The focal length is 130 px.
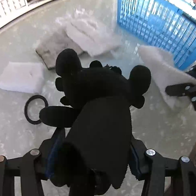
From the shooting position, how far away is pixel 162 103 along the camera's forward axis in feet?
0.698

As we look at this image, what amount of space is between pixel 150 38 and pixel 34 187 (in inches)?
13.23

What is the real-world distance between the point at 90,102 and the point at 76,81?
2.0 centimetres

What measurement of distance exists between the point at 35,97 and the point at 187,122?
29.5 centimetres

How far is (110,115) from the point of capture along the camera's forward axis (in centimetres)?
8.3

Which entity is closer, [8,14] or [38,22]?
[38,22]

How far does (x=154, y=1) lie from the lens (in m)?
0.183

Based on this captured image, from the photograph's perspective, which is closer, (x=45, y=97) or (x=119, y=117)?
(x=119, y=117)

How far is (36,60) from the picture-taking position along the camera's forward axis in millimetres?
237

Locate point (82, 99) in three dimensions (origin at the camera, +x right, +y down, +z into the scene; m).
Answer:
(-0.012, 0.001, 0.095)

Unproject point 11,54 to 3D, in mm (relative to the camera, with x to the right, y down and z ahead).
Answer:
(-216, -110, 243)

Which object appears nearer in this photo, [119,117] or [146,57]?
[119,117]

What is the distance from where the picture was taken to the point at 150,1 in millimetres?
189

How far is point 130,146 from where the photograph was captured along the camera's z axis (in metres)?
0.085

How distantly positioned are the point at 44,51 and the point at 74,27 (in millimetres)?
115

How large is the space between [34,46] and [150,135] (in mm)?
315

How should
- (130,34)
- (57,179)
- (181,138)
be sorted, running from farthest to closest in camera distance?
(130,34) → (181,138) → (57,179)

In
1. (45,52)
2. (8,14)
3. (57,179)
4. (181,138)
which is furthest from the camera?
(8,14)

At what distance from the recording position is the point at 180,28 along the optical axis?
0.186 meters

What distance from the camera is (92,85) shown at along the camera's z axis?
0.306 feet

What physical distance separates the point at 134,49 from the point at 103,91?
22.0cm

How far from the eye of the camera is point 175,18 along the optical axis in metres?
0.177

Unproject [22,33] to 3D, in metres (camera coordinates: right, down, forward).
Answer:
(-0.221, -0.192, 0.279)
